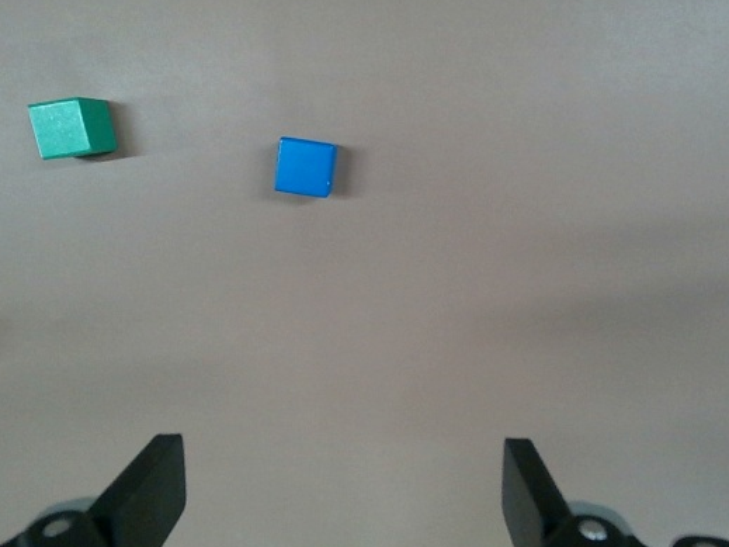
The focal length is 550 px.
Distance of the point at (x=83, y=94) from the lens (cm)? Reply in plain English.
Answer: Depth: 53.8cm.
Distance of the blue block seen at (x=305, y=166) from the lens (cm)? Reply in plain English.
Answer: Depth: 49.7cm.
Distance of the point at (x=686, y=214) from the lens (cm)? Reply in plain English.
Answer: Depth: 53.8cm.
Distance of the point at (x=684, y=190) from the lens (cm)? Reply in plain English.
Answer: Depth: 53.2cm.
Distance of the point at (x=436, y=11) from the lens (cm)? Reply in plain English.
Answer: Depth: 50.5cm.
